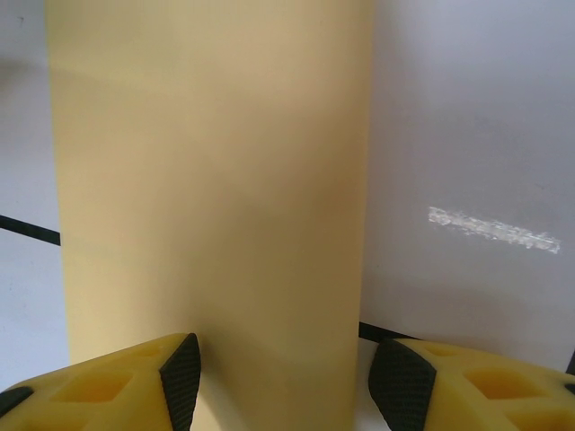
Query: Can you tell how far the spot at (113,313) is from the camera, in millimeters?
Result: About 95 mm.
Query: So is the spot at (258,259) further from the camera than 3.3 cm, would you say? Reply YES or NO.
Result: YES
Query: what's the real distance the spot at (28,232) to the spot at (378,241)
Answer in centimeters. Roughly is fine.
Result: About 10 cm.
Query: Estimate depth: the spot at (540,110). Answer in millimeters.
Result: The depth is 69 mm.
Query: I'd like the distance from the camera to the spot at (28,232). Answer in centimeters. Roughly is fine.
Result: It's about 10 cm away.
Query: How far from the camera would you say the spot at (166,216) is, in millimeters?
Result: Close to 85 mm.
